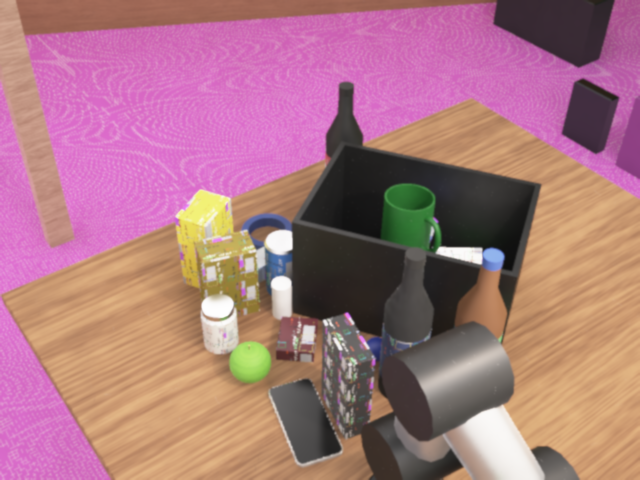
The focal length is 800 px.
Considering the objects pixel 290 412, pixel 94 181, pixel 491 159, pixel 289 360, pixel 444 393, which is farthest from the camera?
pixel 94 181

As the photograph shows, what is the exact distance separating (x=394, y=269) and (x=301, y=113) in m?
2.113

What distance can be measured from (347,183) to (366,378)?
0.497m

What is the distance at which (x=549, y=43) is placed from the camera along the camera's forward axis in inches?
147.96

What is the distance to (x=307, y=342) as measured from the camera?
1.406 meters

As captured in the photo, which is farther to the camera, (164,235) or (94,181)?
(94,181)

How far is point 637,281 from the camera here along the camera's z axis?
5.154 feet

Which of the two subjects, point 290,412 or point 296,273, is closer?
point 290,412

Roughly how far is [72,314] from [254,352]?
38.3cm

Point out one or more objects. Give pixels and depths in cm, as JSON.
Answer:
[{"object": "cylinder", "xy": [281, 297], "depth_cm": 144.4}, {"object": "phone", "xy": [305, 422], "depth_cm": 130.0}]

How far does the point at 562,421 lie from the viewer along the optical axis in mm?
1317

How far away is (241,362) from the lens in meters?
1.330

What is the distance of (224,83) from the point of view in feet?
11.608

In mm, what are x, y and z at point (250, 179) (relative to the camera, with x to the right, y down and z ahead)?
(-260, -226, 3006)

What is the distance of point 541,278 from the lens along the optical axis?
61.98 inches

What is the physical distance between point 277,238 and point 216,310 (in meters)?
0.190

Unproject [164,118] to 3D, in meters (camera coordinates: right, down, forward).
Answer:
(-0.642, -0.502, 3.318)

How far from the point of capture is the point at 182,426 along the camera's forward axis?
1301mm
